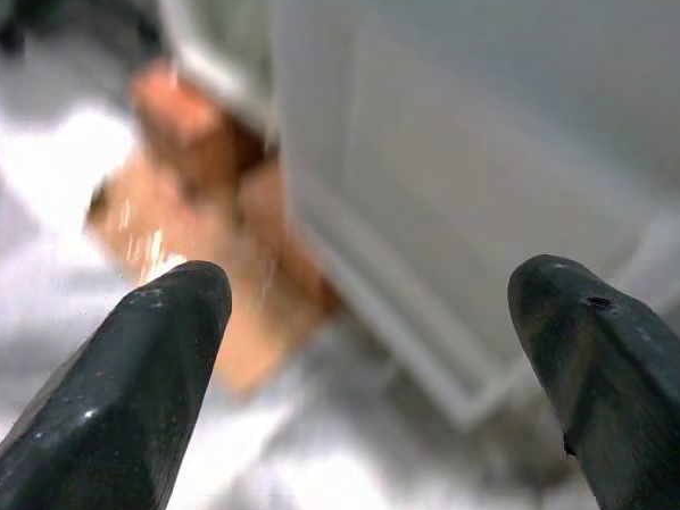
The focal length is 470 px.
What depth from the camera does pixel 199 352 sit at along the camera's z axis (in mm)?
79

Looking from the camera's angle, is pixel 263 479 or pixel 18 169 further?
pixel 18 169

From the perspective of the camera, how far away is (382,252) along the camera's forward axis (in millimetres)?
473

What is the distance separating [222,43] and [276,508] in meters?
0.823

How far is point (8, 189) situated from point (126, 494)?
1.139 meters

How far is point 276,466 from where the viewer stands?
2.342ft

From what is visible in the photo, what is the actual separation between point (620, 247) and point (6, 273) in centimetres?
100.7

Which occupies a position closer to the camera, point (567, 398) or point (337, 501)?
point (567, 398)

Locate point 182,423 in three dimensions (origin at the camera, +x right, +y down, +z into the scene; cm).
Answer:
(-2.5, 2.7, 7.3)

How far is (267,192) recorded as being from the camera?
78.7 cm

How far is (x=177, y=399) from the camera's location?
7.0 cm

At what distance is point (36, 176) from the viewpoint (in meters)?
0.984

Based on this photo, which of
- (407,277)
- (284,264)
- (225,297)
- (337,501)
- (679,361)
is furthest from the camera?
(284,264)

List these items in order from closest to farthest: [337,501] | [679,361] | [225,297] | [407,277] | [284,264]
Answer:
1. [679,361]
2. [225,297]
3. [407,277]
4. [337,501]
5. [284,264]

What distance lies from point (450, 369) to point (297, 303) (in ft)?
1.428

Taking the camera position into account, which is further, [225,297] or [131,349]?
[225,297]

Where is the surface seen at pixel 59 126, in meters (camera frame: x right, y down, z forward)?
(-0.645, -0.296, 1.059)

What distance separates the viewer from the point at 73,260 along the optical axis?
89.0cm

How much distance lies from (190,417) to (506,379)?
375 millimetres

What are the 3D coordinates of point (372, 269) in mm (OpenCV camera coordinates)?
(36, 17, 507)

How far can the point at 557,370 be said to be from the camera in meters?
0.080

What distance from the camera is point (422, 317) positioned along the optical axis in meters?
0.474

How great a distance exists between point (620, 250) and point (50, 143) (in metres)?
1.150
